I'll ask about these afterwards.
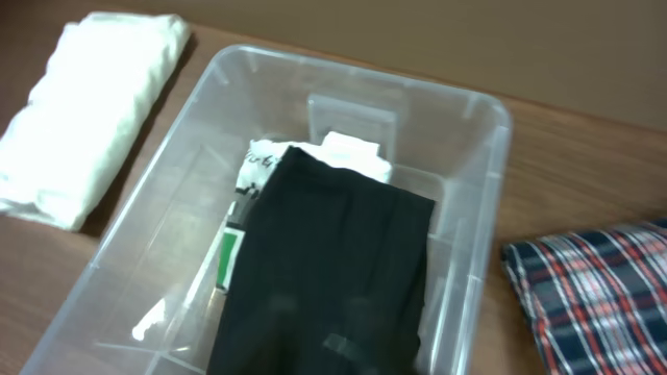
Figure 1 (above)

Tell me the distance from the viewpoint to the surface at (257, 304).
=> 28.7 cm
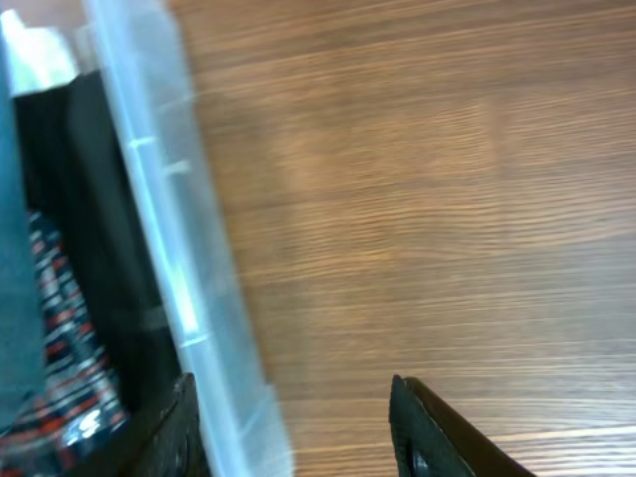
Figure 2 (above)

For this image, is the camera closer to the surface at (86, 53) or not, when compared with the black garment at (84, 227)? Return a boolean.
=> false
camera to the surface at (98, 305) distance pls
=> 24.2 cm
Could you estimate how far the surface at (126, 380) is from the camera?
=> 24.5 cm
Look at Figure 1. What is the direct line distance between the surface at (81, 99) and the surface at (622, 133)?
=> 69.3 cm
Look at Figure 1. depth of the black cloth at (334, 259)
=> 28.5 cm
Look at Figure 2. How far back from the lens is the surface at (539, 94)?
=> 27.7 cm
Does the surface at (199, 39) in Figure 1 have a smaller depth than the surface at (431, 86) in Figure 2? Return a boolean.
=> false
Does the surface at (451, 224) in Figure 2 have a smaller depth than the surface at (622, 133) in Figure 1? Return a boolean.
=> true
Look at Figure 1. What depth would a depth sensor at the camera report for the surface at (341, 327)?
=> 27.1 cm
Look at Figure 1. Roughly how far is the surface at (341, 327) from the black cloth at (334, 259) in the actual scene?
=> 5.4 cm
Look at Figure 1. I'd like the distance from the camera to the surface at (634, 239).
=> 32.4 cm
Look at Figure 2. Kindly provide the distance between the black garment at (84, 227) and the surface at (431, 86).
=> 23.2 cm
